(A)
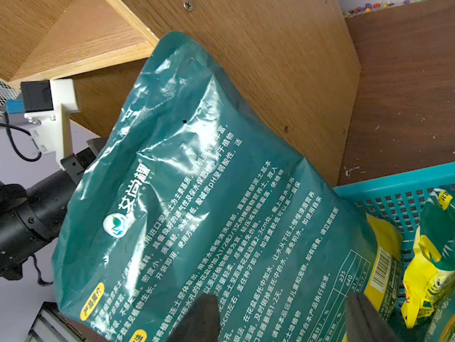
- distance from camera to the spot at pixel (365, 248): 255 millimeters
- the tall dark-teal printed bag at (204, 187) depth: 205 millimeters
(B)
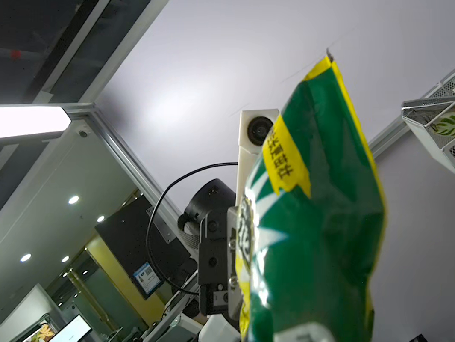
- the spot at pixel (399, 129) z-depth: 534 millimeters
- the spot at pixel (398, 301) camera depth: 613 millimeters
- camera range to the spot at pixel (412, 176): 546 millimeters
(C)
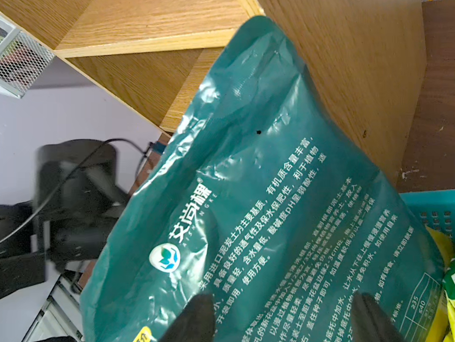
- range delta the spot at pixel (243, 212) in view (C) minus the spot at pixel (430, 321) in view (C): -47 millimeters
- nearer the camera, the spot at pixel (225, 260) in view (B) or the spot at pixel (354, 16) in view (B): the spot at pixel (225, 260) in view (B)
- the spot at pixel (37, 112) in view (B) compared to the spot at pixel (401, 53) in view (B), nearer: the spot at pixel (401, 53) in view (B)
